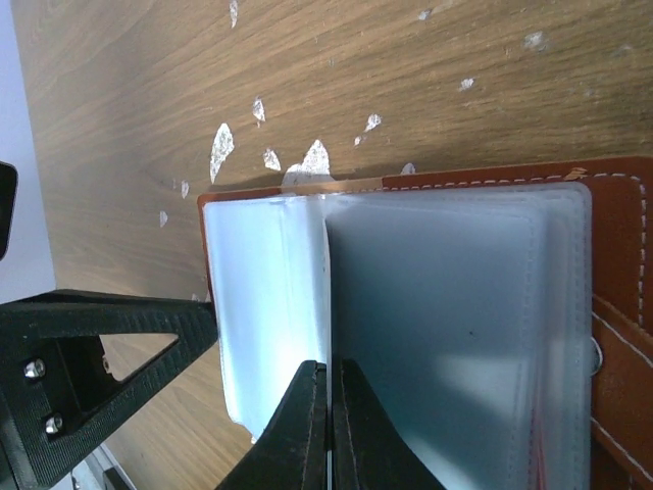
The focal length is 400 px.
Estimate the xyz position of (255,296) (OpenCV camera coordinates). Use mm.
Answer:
(-27, 19, 149)

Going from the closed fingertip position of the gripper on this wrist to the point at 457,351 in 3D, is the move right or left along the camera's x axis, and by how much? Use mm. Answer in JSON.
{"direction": "right", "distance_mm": 29}

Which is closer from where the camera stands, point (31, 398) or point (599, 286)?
point (599, 286)

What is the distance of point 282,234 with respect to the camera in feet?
0.43

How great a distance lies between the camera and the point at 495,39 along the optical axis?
0.08 meters

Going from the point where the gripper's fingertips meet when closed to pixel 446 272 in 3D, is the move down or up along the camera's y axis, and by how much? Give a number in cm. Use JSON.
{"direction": "up", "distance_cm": 2.7}

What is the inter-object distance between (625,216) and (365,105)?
0.223 ft

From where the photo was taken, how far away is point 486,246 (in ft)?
0.27

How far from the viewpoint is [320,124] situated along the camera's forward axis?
12.4cm

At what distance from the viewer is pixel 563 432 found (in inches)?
3.11

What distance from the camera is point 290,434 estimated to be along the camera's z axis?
0.201 ft

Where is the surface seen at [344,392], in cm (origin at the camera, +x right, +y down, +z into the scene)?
(0.3, 2.7, 7.5)

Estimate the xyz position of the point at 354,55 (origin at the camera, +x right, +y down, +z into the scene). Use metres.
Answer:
(0.007, -0.053, 0.111)

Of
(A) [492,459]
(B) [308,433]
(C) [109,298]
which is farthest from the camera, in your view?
(C) [109,298]

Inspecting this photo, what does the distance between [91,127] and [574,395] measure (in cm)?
33.1

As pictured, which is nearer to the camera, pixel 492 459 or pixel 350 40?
pixel 492 459

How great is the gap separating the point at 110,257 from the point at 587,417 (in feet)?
1.02

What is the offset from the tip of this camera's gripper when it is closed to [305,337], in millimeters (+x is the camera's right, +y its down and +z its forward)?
(-8, -3, 35)

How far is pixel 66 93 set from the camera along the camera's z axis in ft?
1.07

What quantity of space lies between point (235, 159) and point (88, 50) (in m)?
0.20

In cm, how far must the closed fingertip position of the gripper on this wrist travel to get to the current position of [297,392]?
2.2

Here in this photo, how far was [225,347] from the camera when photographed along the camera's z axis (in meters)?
0.17

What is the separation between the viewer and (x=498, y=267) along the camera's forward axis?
81 millimetres

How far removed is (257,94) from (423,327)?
10.1 cm

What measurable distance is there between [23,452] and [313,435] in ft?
0.41

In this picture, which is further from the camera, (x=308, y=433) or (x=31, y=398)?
(x=31, y=398)

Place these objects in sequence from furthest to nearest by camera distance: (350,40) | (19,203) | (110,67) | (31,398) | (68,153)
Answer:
(19,203)
(68,153)
(110,67)
(31,398)
(350,40)
